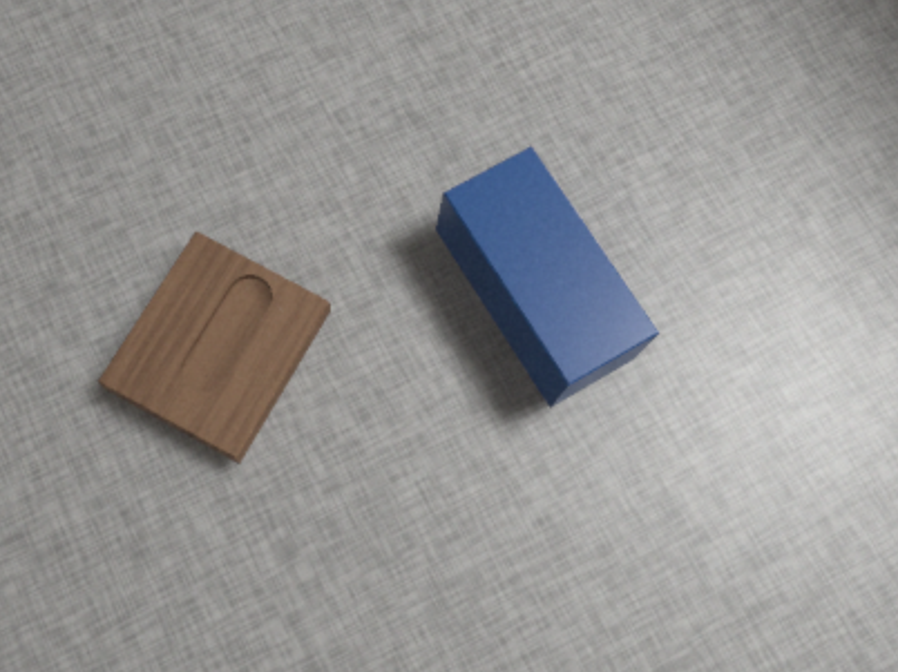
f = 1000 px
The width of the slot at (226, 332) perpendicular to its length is 0.019 m.
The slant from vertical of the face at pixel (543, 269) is 90°.
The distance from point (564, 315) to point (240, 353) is 0.134 m.
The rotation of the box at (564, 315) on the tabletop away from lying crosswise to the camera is 59°.
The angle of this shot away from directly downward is 18°.
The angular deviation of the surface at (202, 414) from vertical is 90°.
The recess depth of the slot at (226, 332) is 0.004 m.
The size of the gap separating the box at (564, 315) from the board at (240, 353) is 0.059 m.
